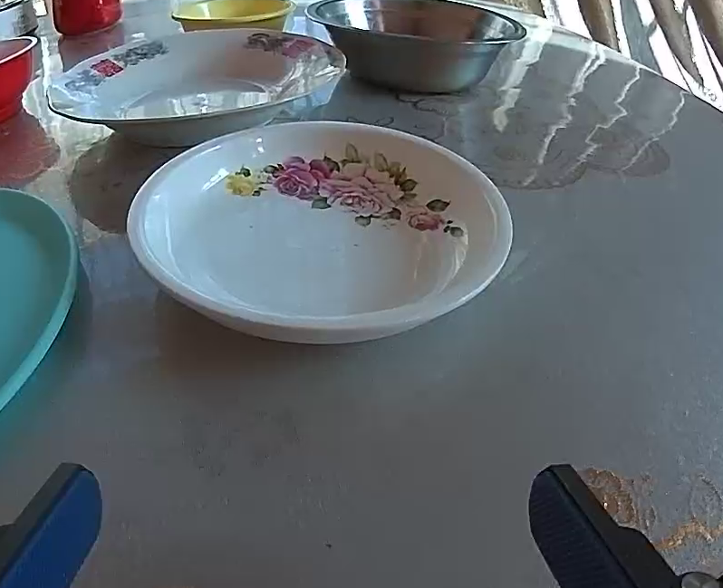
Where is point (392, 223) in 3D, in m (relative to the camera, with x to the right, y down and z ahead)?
(0.014, -0.031, 0.242)

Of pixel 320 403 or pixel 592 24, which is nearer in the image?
pixel 320 403

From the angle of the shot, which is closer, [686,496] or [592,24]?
[686,496]

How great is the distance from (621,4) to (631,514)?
1138 mm

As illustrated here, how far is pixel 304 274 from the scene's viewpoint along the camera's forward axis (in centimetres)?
21.7

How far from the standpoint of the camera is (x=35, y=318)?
0.622ft

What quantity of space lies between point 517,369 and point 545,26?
2.027 ft

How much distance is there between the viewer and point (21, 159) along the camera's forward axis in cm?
30.0

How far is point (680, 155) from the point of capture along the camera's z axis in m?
0.358

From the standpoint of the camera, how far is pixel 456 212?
0.240m

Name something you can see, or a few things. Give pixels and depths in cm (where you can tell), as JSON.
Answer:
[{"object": "rose-patterned dish", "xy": [319, 236], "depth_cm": 23.4}, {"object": "steel bowl", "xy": [414, 41], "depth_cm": 34.5}, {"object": "yellow bowl", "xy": [233, 12]}, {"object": "big patterned plate", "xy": [197, 81], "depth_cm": 37.9}]

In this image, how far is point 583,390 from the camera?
18.6cm

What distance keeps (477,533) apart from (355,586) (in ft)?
0.123

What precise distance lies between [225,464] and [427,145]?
0.566ft

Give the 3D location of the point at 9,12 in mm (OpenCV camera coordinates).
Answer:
(-427, -355, 522)

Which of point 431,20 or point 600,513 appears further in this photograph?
point 431,20

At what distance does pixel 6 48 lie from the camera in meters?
0.372

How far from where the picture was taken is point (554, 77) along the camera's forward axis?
18.12 inches
